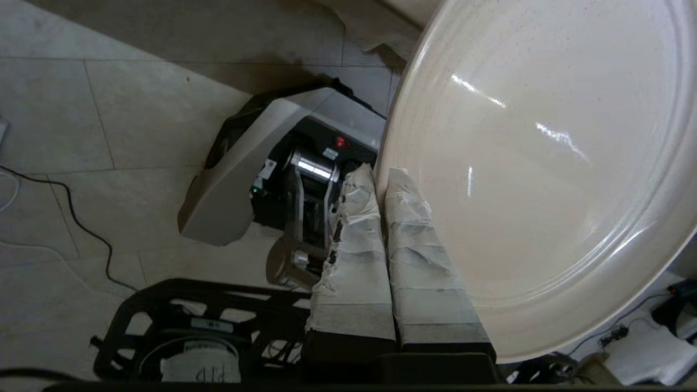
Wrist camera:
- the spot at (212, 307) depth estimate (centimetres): 34.6
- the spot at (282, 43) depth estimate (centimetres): 105.2
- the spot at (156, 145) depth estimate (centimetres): 109.9
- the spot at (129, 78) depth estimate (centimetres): 98.1
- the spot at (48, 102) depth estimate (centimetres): 95.7
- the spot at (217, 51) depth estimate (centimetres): 101.0
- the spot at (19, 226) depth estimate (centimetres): 112.2
